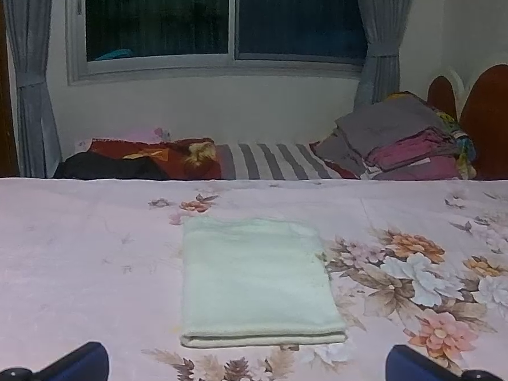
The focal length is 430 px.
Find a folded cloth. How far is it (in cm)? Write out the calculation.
Pixel: (257, 284)
Edge pixels: (182, 283), (329, 280)
Size in pixels = √((329 - 182)² + (283 - 280)²) = 147 px
Physical size ≈ 18.4 cm
Distance from the camera = focal length · physical size / size in pixels = 430 · 18.4 / 147 = 53.8 cm
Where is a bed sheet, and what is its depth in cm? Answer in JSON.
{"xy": [3, 270], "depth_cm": 56.4}
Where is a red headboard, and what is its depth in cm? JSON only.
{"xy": [506, 115], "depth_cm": 161.1}
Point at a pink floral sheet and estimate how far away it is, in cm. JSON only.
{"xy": [31, 270], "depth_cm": 57.5}
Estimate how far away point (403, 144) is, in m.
1.782
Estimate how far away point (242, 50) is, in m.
2.212
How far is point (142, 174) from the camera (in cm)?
151.5
